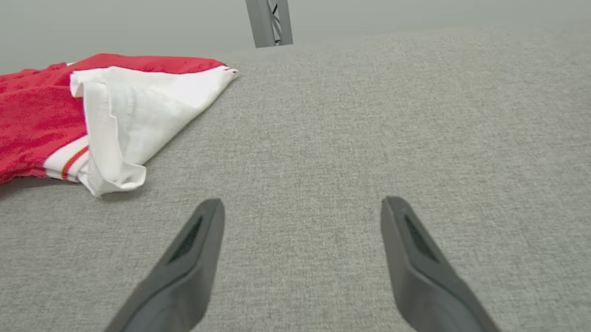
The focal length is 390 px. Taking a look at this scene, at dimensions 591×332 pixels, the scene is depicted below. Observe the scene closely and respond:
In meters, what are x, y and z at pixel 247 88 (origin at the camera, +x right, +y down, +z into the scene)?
(-0.037, -0.060, 0.296)

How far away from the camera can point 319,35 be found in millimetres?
651

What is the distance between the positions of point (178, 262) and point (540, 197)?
17.2 centimetres

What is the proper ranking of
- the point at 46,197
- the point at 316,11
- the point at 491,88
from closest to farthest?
the point at 46,197, the point at 491,88, the point at 316,11

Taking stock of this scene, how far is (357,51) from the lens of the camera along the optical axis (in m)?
0.333

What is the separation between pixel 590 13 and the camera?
1.955ft

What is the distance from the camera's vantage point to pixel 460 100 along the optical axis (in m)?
0.253

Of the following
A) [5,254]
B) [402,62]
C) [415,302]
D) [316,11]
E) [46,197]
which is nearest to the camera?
[415,302]

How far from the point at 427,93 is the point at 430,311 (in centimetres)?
21.3

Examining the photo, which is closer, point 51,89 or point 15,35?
point 51,89

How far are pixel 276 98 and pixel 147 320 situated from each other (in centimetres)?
22.0

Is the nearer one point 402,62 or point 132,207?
point 132,207

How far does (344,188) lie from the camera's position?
199mm

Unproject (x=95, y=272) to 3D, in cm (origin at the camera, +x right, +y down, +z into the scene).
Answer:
(-9.2, 4.9, 17.9)

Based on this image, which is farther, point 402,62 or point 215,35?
point 215,35

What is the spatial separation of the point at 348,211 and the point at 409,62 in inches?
6.71

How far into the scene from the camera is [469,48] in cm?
31.7

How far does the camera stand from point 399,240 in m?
0.089

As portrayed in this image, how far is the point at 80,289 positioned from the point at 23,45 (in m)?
0.663

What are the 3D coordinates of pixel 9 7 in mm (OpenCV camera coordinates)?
(-469, -259, 607)

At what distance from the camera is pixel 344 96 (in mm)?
271

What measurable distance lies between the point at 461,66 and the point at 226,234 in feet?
0.721

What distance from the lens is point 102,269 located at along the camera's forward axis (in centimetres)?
18.0
